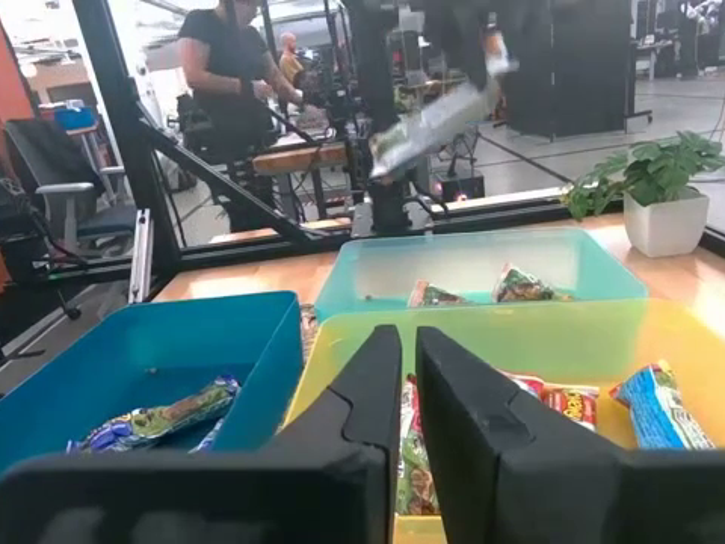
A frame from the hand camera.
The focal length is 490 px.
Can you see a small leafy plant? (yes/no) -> Yes
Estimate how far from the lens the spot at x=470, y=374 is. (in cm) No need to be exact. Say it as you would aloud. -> Eight centimetres
